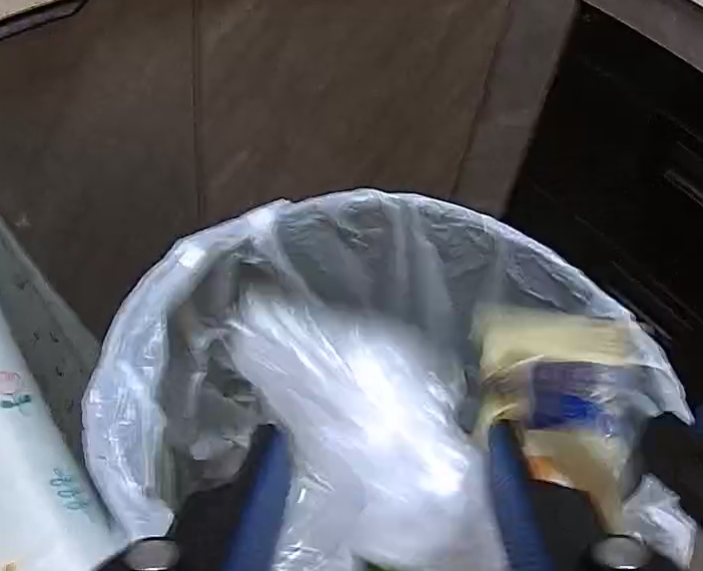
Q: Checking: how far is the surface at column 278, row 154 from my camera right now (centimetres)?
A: 71.5 cm.
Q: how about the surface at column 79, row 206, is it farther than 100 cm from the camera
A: No.
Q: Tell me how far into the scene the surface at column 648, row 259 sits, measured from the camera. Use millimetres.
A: 863 mm.
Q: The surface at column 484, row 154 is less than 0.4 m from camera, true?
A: No.
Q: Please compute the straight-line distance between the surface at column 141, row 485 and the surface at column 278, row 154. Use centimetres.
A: 56.5 cm.
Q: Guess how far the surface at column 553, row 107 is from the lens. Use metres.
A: 0.868 m.
